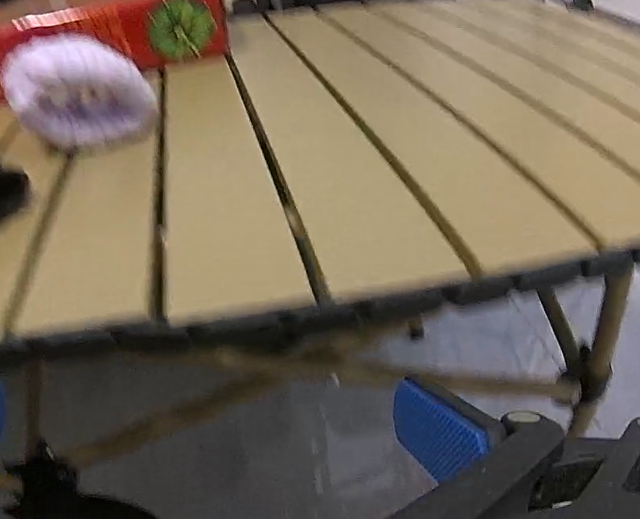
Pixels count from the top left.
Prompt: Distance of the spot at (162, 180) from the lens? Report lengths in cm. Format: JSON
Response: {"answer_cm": 31.8}

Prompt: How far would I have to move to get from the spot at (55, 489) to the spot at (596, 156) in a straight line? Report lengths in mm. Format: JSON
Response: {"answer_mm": 396}

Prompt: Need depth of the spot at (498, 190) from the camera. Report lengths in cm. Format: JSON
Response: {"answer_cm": 27.3}

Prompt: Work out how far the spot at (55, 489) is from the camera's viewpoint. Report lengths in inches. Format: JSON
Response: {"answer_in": 14.1}

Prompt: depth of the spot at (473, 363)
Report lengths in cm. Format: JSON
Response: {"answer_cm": 87.1}

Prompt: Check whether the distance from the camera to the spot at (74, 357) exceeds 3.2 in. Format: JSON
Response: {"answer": true}

